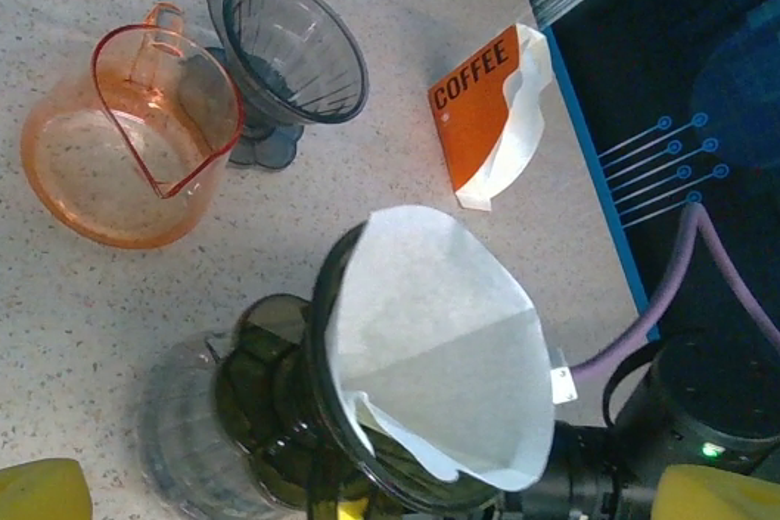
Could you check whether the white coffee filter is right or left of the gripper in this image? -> right
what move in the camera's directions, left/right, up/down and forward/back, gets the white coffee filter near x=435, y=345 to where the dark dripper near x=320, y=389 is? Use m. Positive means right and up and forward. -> [-0.042, -0.003, -0.080]
